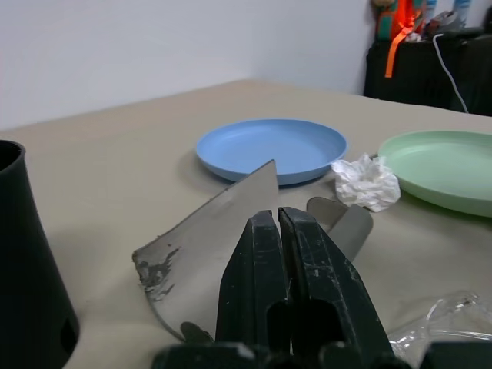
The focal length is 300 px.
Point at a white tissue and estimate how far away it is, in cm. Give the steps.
Location: (366, 184)
Edges: (336, 191), (395, 176)
Apparent size = sqrt((395 - 336)**2 + (191 - 176)**2) = 61 px
True size ~ 5.1 cm
Distance from the camera = focal length * true size / apparent size = 300 * 5.1 / 61 = 25.1 cm
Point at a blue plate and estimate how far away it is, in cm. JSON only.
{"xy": [303, 147], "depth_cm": 39.7}
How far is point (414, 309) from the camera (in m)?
0.184
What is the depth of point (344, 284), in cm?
6.4
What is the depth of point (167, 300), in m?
0.181
